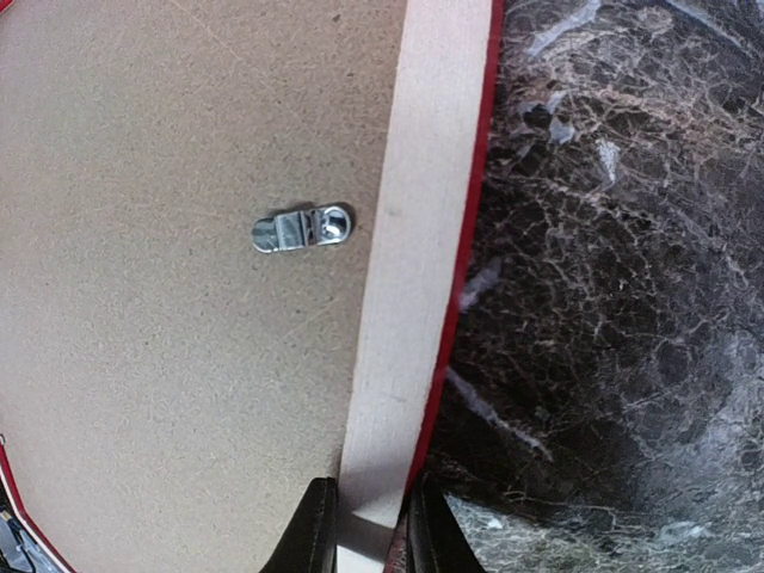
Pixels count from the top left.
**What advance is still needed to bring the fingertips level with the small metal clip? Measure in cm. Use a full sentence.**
To be level with the small metal clip, the gripper must still advance 2.3 cm.

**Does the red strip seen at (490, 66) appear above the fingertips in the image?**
Yes.

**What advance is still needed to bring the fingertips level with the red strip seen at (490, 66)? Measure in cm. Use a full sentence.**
To be level with the red strip seen at (490, 66), the gripper must still advance 2.1 cm.

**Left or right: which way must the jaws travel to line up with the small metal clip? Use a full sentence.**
Aligning the TCP with the small metal clip requires a shift to the left.

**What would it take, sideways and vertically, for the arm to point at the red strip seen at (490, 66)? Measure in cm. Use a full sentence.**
For a straight-on approach to the red strip seen at (490, 66), shift the end effector 2.3 cm to the right and 9.6 cm up.

